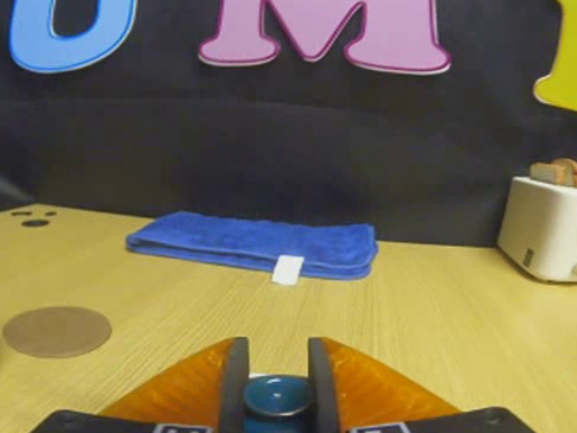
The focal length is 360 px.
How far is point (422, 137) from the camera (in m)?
0.498
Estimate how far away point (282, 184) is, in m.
0.570
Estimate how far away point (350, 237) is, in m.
0.554
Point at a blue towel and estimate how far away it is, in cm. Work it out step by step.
Location: (183, 236)
Opposite edges: (128, 236), (375, 253)
Apparent span = √((375 - 128)² + (253 - 236)²) = 248 px
Physical span ≈ 34.6 cm
Distance from the camera = focal length × physical span / apparent span = 360 × 34.6 / 248 = 50.2 cm
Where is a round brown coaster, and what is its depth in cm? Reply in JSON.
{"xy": [56, 331], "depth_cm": 24.7}
